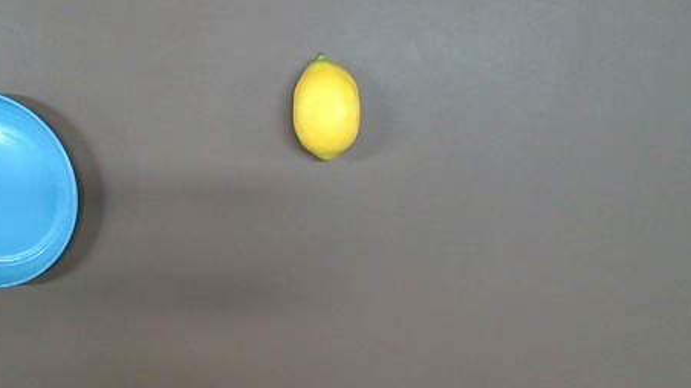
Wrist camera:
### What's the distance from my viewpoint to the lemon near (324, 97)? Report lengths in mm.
512

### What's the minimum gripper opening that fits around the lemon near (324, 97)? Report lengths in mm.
56

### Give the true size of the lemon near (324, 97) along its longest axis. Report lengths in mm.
89

